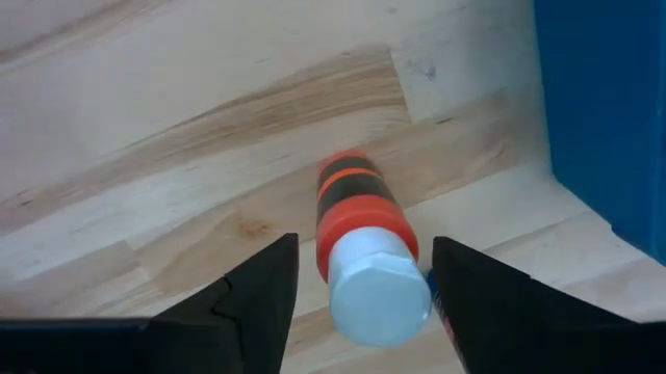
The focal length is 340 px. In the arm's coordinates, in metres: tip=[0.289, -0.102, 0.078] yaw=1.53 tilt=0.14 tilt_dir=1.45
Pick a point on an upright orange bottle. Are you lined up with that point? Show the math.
Upright orange bottle: pixel (359, 234)
Where the gripper would land: (366, 248)
Offset right in the image ≈ -0.004 m
Offset up in the image ≈ 0.010 m
Image right, in the arm's axes = (cos(yaw), sin(yaw)) = (cos(1.53), sin(1.53)) = (0.041, 0.999)
Image up, in the arm's axes = (-sin(yaw), cos(yaw)) = (-0.999, 0.041)
Move = offset right × image right + offset up × image up = -0.004 × (0.041, 0.999) + 0.010 × (-0.999, 0.041) = (-0.010, -0.004) m
Target = tip + move = (0.289, -0.102) + (-0.010, -0.004) = (0.279, -0.106) m
Length of the move = √((-0.010)² + (-0.004)²) = 0.011 m
Lined up (within 0.02 m)? 0.011 < 0.02, so yes
